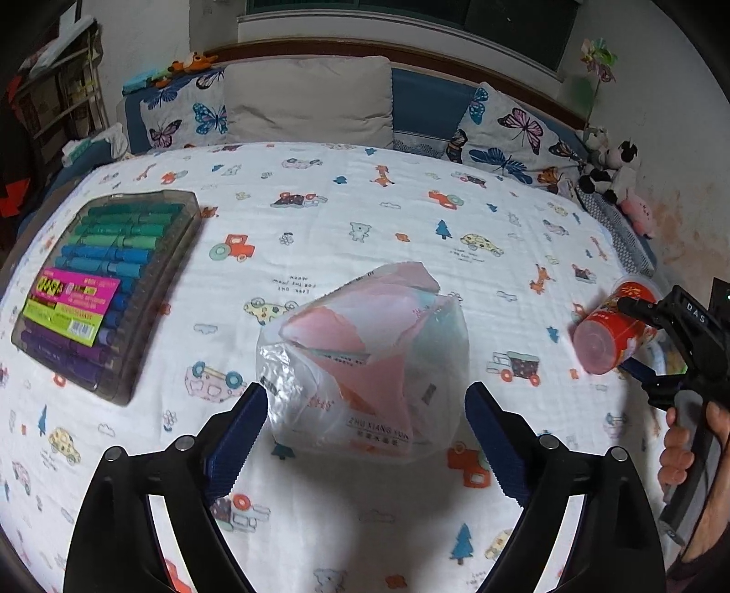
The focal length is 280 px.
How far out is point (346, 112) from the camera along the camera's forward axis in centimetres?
75.7

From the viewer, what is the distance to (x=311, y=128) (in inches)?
30.15

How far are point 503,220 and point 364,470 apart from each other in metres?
0.321

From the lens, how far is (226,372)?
0.588ft

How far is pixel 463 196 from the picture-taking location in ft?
1.078

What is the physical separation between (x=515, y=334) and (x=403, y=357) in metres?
0.136

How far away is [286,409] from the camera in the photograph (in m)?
0.154

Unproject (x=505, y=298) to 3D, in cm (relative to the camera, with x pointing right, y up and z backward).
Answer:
(13.4, 1.1, -24.4)

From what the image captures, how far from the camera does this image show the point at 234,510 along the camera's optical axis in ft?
0.421

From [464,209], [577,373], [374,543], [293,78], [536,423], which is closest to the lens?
[374,543]

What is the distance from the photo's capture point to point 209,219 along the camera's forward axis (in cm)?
25.3

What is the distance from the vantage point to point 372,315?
0.483 ft

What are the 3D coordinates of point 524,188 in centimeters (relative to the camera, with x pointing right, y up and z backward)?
(27.2, 20.7, -38.8)

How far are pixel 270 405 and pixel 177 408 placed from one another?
0.077 metres

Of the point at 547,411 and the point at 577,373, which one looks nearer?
the point at 547,411

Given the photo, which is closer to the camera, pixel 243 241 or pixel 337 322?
pixel 337 322

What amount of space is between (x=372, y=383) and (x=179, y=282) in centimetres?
19.4
